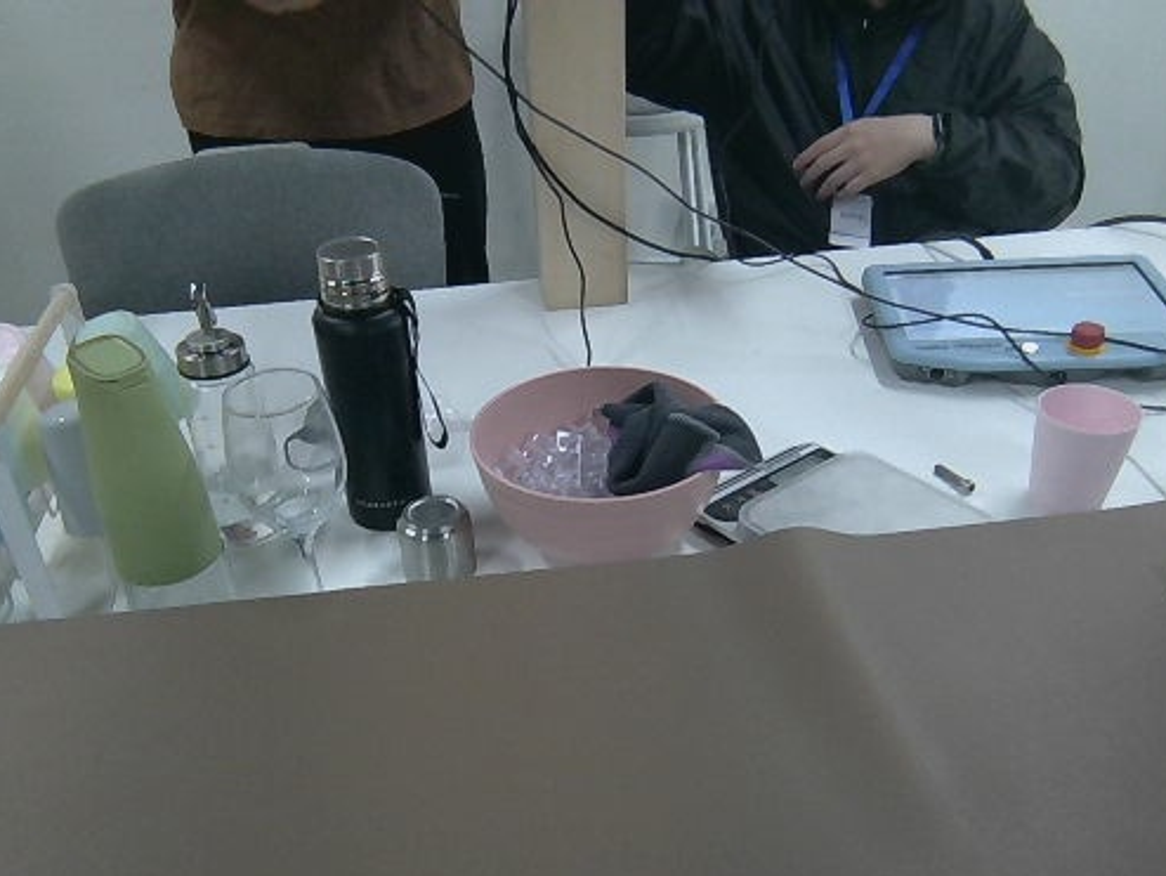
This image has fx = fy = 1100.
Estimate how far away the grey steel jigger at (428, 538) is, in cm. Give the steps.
Real size ≈ 5.4 cm
Edges: (399, 543), (471, 532)
Size in pixels = sqrt((471 - 399)^2 + (543 - 532)^2) = 73 px
Depth = focal length * real size / size in pixels = 1100 * 5.4 / 73 = 81.4 cm
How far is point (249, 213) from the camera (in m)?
1.279
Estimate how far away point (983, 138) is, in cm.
139.1
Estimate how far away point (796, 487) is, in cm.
85.4
